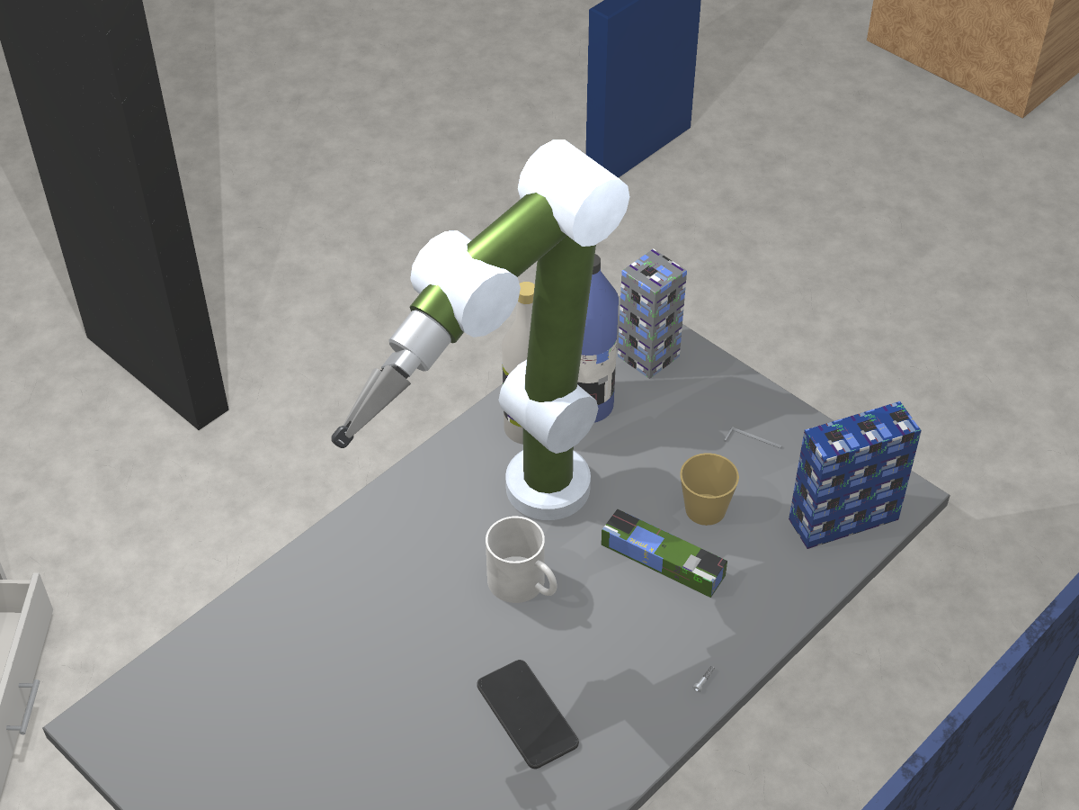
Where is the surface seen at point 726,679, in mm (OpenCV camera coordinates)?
(260, 382, 2279)

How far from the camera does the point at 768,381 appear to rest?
2.663 meters

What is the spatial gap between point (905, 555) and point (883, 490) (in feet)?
3.009

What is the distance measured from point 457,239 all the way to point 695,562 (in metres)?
0.605

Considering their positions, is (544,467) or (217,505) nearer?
(544,467)

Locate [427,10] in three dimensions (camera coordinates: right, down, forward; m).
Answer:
(-0.311, -1.095, 4.543)

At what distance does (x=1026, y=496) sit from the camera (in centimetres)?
336.6

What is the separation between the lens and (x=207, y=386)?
343.1cm

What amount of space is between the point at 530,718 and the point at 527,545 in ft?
0.907

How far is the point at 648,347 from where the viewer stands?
2619mm

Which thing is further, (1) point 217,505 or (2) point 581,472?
(1) point 217,505

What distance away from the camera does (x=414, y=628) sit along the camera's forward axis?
2337 millimetres

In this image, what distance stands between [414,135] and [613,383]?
1.776 metres

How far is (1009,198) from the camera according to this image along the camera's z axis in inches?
157.42

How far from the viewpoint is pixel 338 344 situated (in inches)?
144.33

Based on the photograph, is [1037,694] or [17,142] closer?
[1037,694]

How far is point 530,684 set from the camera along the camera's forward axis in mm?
2264
